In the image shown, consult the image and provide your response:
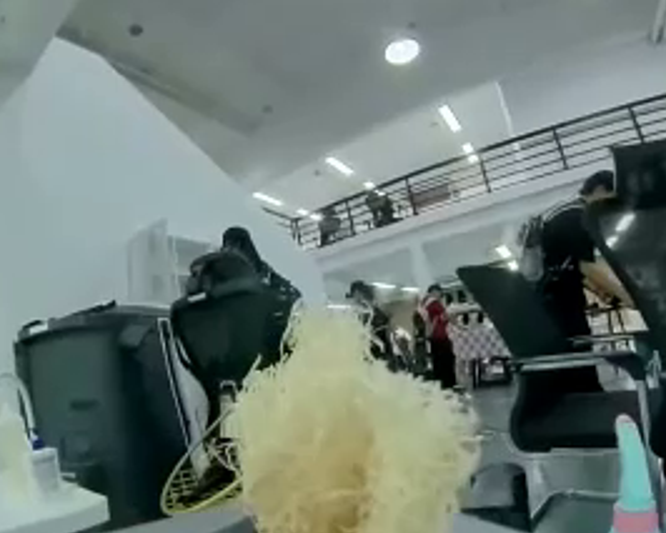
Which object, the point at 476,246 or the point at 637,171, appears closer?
the point at 637,171

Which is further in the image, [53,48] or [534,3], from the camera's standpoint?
[534,3]

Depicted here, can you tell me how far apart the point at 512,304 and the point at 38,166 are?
2869 millimetres

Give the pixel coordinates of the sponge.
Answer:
(354, 479)

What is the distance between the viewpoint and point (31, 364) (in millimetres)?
1228

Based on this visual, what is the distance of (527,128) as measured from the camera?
528.0cm

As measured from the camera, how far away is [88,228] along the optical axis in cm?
243.0

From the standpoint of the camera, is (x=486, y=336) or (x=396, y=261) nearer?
(x=486, y=336)

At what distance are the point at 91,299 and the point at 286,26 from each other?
488.6 centimetres

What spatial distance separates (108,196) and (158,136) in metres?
0.918

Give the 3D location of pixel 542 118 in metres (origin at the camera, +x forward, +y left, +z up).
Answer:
(5.142, -3.099, 2.265)

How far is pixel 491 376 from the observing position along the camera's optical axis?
425.5cm

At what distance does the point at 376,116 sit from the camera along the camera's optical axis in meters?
6.398

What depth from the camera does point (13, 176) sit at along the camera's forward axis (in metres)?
1.380

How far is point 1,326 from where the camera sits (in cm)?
119.9

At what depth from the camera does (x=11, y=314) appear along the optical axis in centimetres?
124.6

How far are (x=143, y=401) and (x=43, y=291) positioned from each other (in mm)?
1383

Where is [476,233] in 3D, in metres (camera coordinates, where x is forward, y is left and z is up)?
(5.389, -2.113, 0.505)
